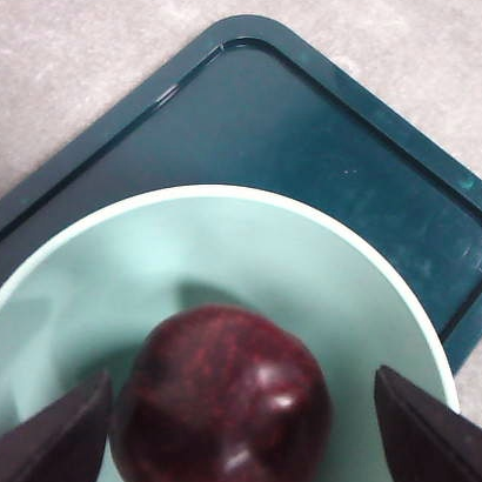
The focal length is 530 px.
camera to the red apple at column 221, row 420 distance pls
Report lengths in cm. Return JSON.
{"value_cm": 12.5}
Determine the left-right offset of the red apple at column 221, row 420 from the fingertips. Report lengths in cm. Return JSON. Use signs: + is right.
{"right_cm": -0.6}
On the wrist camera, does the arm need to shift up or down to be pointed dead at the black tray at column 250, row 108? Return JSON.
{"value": "up"}
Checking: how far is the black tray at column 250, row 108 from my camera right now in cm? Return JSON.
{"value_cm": 22.3}
